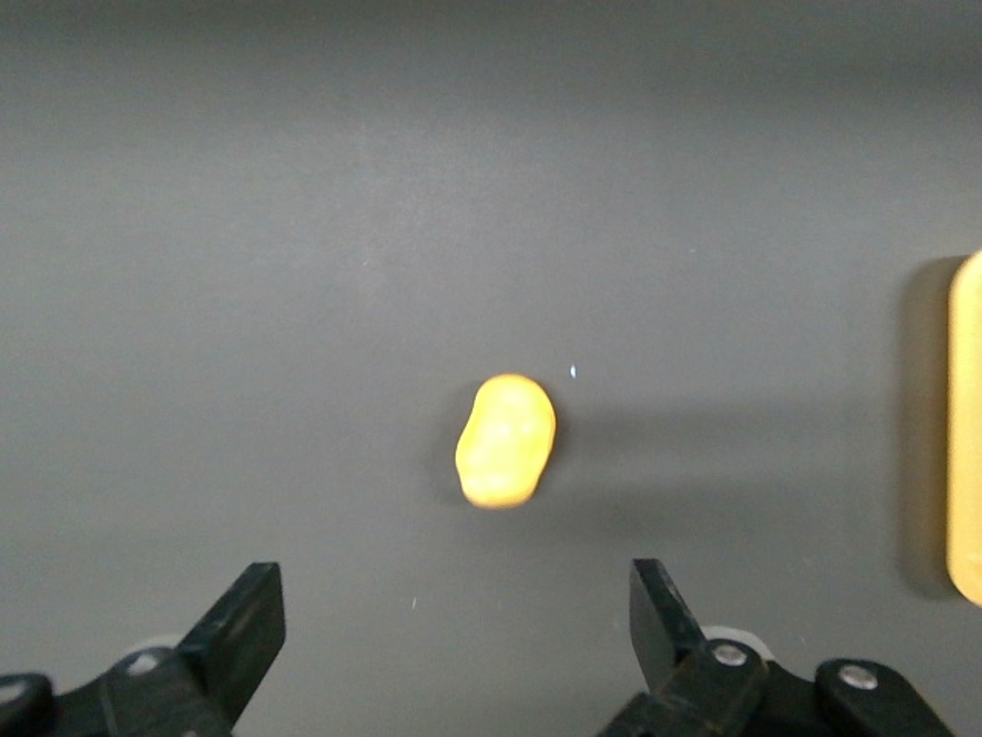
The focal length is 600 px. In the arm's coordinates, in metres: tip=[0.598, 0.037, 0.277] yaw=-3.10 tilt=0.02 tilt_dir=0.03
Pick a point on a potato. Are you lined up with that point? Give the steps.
Potato: pixel (505, 439)
Spot straight below the gripper: (486, 437)
Error right in the image: about 0.013 m
Error up in the image: about -0.002 m
Image right, in the arm's axes = (cos(yaw), sin(yaw)) = (cos(-3.10), sin(-3.10)) = (-0.999, -0.042)
Image up, in the arm's axes = (-sin(yaw), cos(yaw)) = (0.042, -0.999)
Move = error right * image right + error up * image up = 0.013 * (-0.999, -0.042) + (-0.002) * (0.042, -0.999) = (-0.013, 0.001) m
Goal = tip + move = (0.598, 0.037) + (-0.013, 0.001) = (0.585, 0.038) m
Length of the move = sqrt((-0.013)^2 + 0.001^2) = 0.013 m
Lined up (within 0.02 m)? 0.013 < 0.02, so yes
